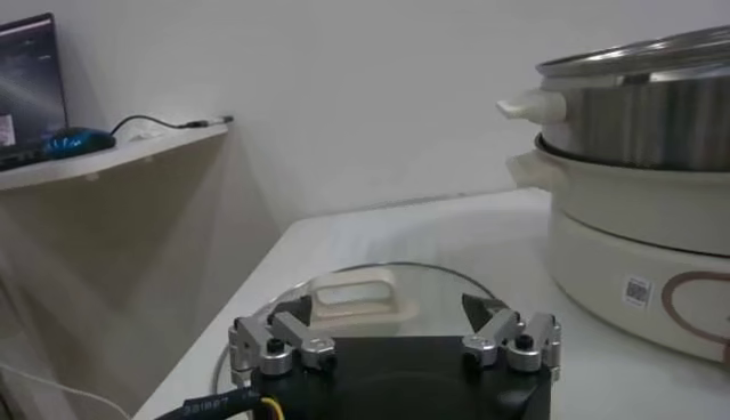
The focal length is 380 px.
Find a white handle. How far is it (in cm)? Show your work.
Position in the image: (356, 292)
Edges: (352, 271), (356, 314)
Size in the image = √((356 - 352)² + (314 - 271)²) = 43 px
True size ≈ 4.1 cm
Depth = focal length · true size / size in the image = 380 · 4.1 / 43 = 36.2 cm
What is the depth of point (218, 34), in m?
0.666
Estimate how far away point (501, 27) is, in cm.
60.2
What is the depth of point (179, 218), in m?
0.800
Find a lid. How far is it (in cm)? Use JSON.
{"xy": [700, 47], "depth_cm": 20.5}
